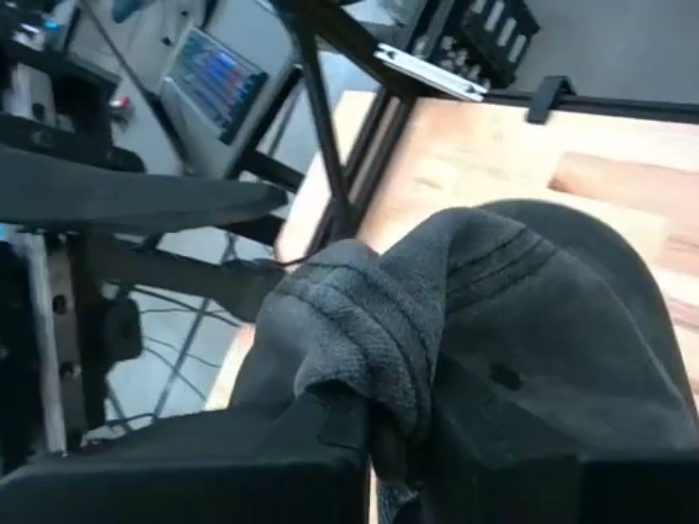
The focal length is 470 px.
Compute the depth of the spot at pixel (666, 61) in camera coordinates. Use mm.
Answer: Around 1270 mm.
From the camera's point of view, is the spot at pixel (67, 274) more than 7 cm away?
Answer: Yes.
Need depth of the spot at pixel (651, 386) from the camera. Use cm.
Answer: Around 11.2 cm.
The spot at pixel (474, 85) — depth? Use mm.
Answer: Around 631 mm.
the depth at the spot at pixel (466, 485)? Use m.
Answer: Around 0.061 m.
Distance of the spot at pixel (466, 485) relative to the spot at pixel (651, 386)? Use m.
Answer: Around 0.076 m.
